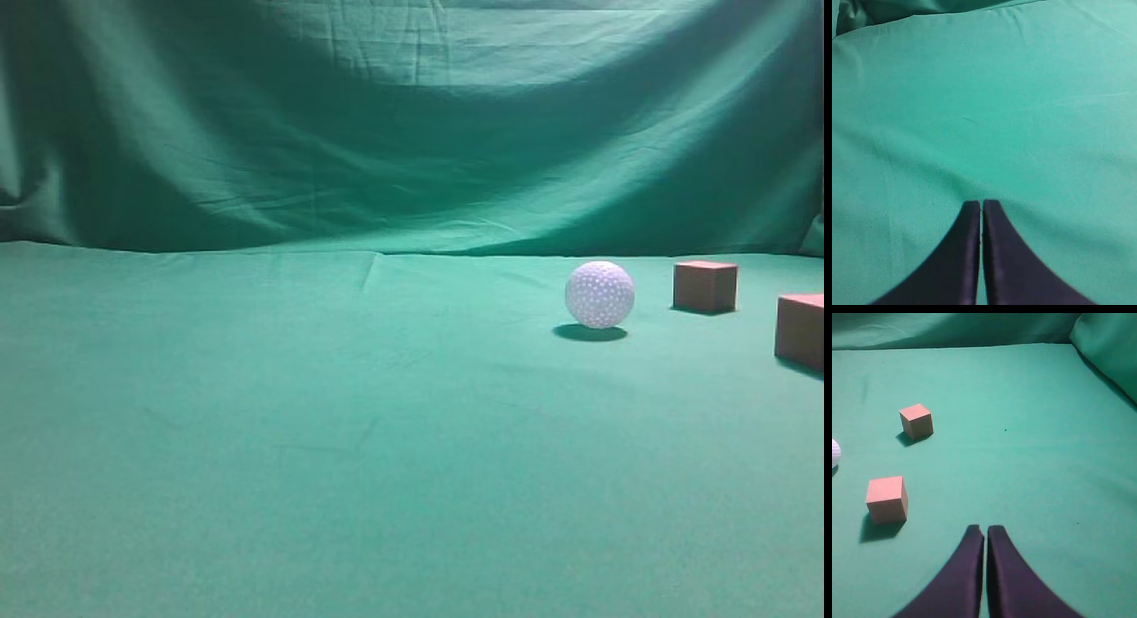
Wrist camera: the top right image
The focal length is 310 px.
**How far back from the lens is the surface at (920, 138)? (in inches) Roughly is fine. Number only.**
13

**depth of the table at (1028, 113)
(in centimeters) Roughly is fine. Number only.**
35

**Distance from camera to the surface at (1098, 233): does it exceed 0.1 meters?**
Yes.

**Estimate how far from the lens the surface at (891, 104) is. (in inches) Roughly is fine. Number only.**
15

